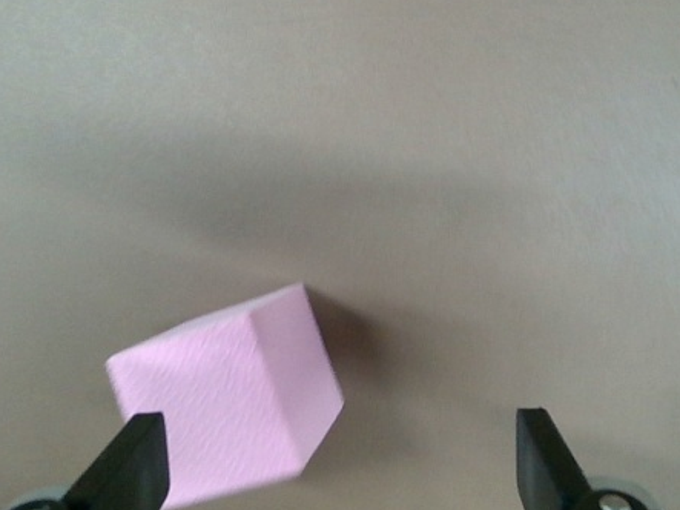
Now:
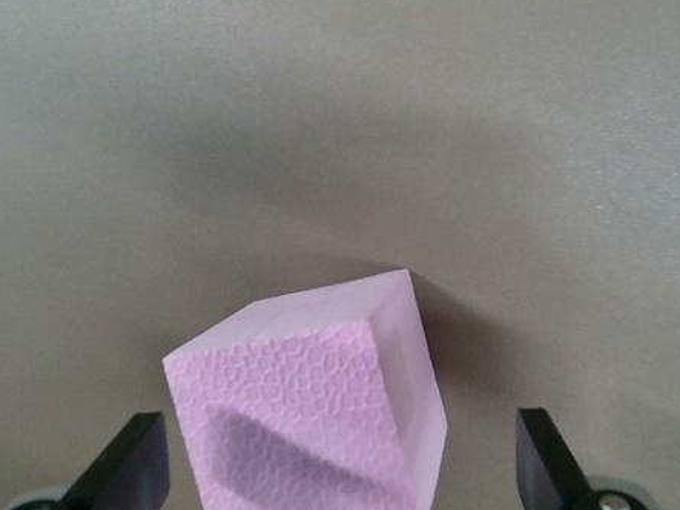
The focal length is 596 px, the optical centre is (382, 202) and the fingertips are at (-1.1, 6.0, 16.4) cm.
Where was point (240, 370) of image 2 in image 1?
[165, 363]
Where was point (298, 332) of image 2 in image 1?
[205, 330]
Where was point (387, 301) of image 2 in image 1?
[283, 309]
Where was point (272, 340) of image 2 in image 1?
[187, 338]
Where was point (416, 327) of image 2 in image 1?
[309, 326]
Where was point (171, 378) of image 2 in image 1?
[115, 374]
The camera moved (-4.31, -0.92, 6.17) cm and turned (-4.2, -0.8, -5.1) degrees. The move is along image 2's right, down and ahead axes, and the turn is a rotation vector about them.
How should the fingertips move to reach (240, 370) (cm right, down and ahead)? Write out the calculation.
Same point in image 1: (165, 363)
Lens distortion: small
Without the rotation = (165, 363) rotated by (4.2, 0.8, 5.1) degrees = (166, 297)
Disparity in x = 166 - 240 = -74 px
Pixels from centre = 166 - 382 = -216 px
Depth = (focal length · move right - pixels from centre · move ahead) / disparity = (596 · (-4.31) - (-216) · 6.17) / (-74) = (-2568.76 - (-1332.72)) / (-74) = -1236.04 / (-74) = 16.7 cm
Right of the camera = (x - centre x) · depth / focal length = (240 - 382) · 16.7 / 596 = -4.0 cm
Down from the camera = (y - centre y) · depth / focal length = (370 - 202) · 16.7 / 596 = 4.7 cm
From the fingertips = (right, down, depth) - fingertips = (-4.0, 4.7, 16.7) - (-1.1, 6.0, 16.4) = (-2.9, -1.3, 0.3) cm
Between the fingers? maybe
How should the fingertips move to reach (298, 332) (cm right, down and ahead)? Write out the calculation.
Same point in image 1: (205, 330)
Lens distortion: small
Without the rotation = (205, 330) rotated by (4.2, 0.8, 5.1) degrees = (207, 269)
Disparity in x = 207 - 298 = -91 px
Pixels from centre = 207 - 382 = -175 px
Depth = (focal length · move right - pixels from centre · move ahead) / disparity = (596 · (-4.31) - (-175) · 6.17) / (-91) = (-2568.76 - (-1079.75)) / (-91) = -1489.01 / (-91) = 16.4 cm
Right of the camera = (x - centre x) · depth / focal length = (298 - 382) · 16.4 / 596 = -2.3 cm
Down from the camera = (y - centre y) · depth / focal length = (332 - 202) · 16.4 / 596 = 3.6 cm
From the fingertips = (right, down, depth) - fingertips = (-2.3, 3.6, 16.4) - (-1.1, 6.0, 16.4) = (-1.2, -2.4, 0.0) cm
Between the fingers? no
